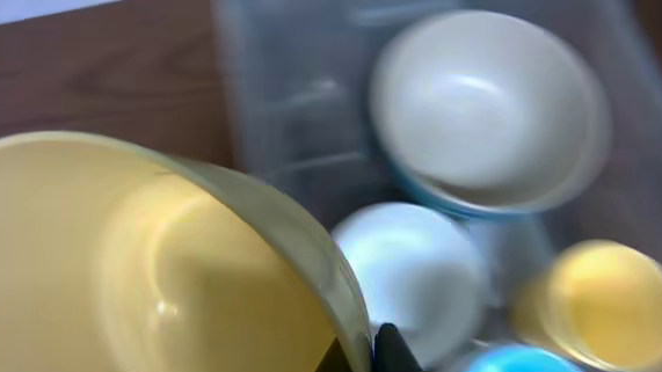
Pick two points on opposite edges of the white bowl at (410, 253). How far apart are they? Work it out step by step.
True size ≈ 12.0 cm
Edge pixels: (388, 203), (452, 350)
Apparent size = sqrt((452 - 388)^2 + (350 - 203)^2) = 160 px
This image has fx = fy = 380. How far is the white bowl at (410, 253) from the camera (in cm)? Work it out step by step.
Depth = focal length * true size / apparent size = 380 * 12.0 / 160 = 28.5 cm
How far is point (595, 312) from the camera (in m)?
0.28
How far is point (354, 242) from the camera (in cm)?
29.0
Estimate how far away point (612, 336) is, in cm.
25.9
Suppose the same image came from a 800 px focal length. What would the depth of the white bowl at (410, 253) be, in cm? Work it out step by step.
Depth = focal length * true size / apparent size = 800 * 12.0 / 160 = 60.0 cm
